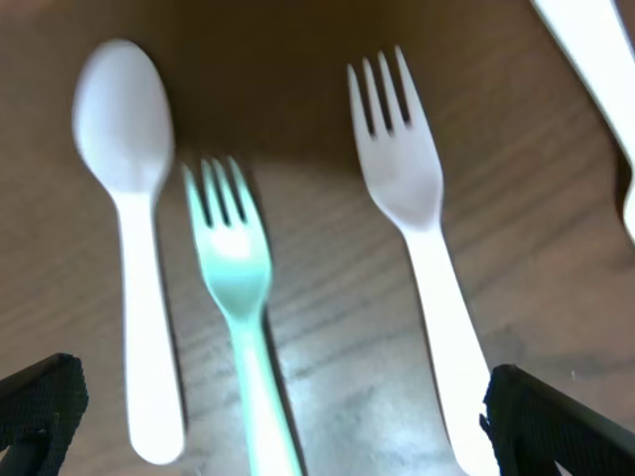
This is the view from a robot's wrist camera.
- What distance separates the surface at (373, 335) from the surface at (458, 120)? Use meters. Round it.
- 0.08 meters.
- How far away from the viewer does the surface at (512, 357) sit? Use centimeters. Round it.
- 17 centimeters.
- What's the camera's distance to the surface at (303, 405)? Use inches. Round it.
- 7 inches.
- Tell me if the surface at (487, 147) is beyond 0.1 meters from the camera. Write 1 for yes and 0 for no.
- 1
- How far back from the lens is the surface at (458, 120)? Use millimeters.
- 150 millimeters.
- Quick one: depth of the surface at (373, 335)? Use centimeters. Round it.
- 16 centimeters.
